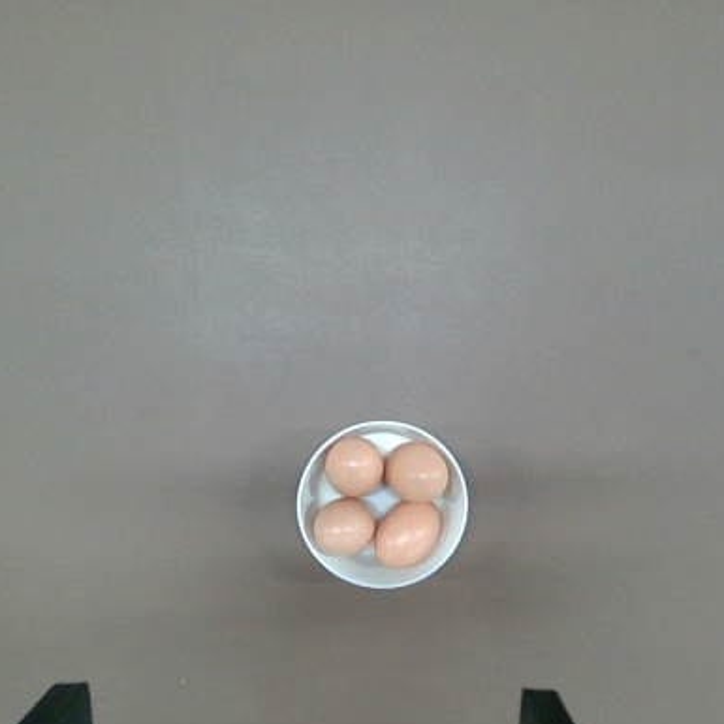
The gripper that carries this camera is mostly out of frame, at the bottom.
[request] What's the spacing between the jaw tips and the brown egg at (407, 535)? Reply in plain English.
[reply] 34.7cm.
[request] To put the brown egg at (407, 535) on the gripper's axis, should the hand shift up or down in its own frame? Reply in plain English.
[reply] It's down in the gripper's frame.
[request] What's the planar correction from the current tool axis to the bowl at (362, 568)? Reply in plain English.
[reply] Shift 1.5cm right and 7.5cm down.
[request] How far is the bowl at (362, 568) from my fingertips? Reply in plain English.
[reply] Close to 36.3cm.
